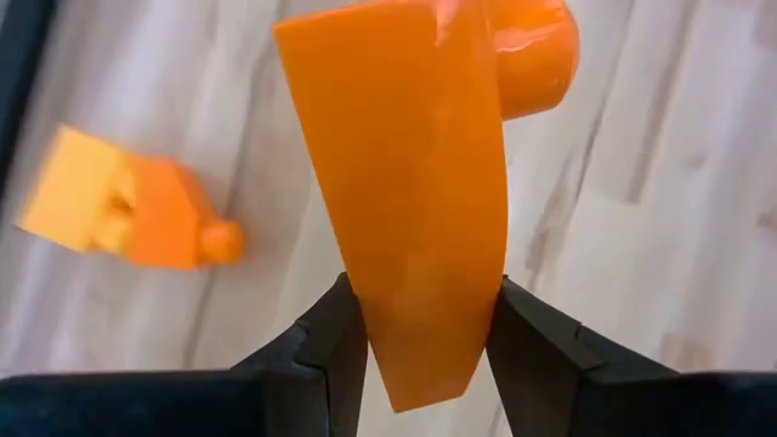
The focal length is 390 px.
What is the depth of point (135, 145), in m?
0.254
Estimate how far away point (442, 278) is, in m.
0.089
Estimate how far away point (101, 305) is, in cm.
25.4
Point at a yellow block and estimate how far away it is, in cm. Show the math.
Location: (74, 192)
Endpoints: (53, 239), (95, 138)
Size in pixels = sqrt((95 - 53)^2 + (239 - 138)^2) = 109 px
Physical size ≈ 6.2 cm
Depth = focal length * physical size / size in pixels = 390 * 6.2 / 109 = 22.2 cm
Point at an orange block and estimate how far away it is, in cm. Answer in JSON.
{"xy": [392, 66], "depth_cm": 6.9}
